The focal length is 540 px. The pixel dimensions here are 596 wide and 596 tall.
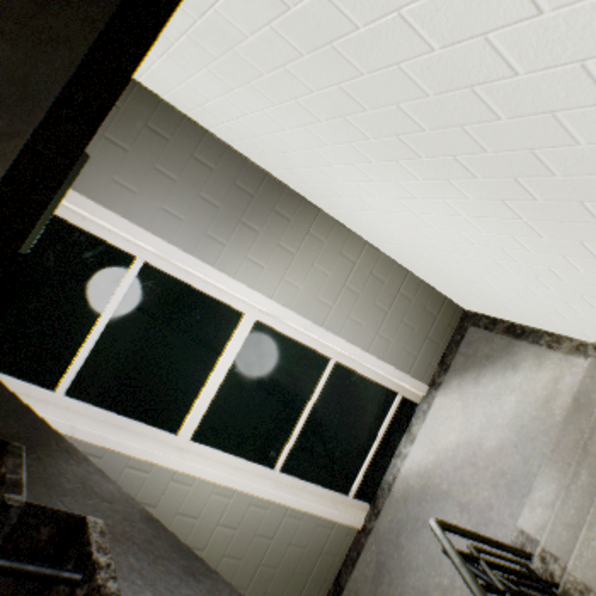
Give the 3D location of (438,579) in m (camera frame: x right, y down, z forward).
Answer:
(1.02, 1.99, 3.93)

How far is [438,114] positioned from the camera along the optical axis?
1.87 m

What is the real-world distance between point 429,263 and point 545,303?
90cm

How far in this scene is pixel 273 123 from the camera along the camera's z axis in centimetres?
288

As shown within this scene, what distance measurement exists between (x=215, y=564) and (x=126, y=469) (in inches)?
41.7

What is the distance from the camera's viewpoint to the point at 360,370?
4.71 m

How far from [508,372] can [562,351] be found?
48 centimetres

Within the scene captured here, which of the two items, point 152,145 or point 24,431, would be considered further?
point 152,145

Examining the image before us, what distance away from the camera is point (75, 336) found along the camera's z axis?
3.76 meters

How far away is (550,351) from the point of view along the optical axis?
3950mm

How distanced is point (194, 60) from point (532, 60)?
69.5 inches

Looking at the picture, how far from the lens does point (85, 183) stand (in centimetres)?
344

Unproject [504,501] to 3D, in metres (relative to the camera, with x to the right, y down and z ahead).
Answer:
(1.46, 1.41, 3.75)

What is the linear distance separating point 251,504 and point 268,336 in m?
1.27

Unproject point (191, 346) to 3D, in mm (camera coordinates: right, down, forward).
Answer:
(-737, 335, 4088)

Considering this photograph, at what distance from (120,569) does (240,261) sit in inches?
112

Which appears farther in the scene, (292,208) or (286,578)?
(286,578)

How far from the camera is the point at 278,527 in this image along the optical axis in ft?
14.6

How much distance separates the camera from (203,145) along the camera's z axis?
12.1 ft

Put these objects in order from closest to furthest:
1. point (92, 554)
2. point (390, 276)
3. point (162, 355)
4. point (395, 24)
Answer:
point (92, 554) < point (395, 24) < point (162, 355) < point (390, 276)

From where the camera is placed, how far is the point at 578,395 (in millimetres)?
3436

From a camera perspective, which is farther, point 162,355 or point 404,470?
point 404,470

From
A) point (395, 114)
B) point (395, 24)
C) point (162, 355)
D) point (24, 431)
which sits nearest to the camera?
point (395, 24)
